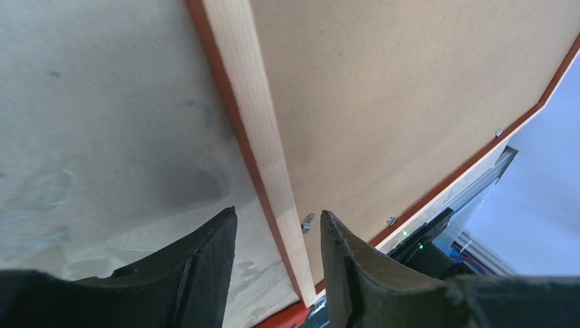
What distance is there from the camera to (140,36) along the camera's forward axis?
9.1 centimetres

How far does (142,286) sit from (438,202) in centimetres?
45.2

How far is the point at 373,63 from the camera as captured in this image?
157 millimetres

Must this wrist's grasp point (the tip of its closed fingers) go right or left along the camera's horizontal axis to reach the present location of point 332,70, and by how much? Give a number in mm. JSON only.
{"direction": "right", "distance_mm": 26}

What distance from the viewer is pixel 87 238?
4.75 inches

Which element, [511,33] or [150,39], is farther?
[511,33]

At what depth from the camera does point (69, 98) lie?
0.09 metres

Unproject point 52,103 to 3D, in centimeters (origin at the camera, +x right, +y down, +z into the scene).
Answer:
(-7.3, -1.9, 8.7)

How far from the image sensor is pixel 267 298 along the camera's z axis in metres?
0.26

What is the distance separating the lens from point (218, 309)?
0.11 metres

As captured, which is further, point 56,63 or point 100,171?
point 100,171

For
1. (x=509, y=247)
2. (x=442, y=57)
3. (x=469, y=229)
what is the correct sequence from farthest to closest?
(x=469, y=229)
(x=509, y=247)
(x=442, y=57)

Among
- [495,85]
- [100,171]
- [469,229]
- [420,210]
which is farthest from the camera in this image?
[469,229]

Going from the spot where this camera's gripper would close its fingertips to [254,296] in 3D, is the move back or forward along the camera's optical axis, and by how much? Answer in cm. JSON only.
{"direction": "forward", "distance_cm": 9.9}

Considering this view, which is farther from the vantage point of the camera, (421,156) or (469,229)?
(469,229)

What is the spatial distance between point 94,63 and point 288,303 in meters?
0.28

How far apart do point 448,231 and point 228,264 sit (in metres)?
0.62

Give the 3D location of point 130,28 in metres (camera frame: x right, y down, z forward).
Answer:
(-0.050, -0.042, 0.088)

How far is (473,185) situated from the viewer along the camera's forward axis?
0.52 meters

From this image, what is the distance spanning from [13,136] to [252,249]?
5.65 inches

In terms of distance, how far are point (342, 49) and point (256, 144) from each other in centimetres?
6.0

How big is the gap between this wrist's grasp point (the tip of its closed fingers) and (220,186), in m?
0.03

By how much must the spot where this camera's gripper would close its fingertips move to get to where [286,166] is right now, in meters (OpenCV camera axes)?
(0.004, -0.024, 0.014)

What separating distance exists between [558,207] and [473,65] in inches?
19.84

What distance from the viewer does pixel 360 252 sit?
0.09 meters

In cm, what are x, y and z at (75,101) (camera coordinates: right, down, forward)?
(-6.8, -2.0, 9.0)

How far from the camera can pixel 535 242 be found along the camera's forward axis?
625mm
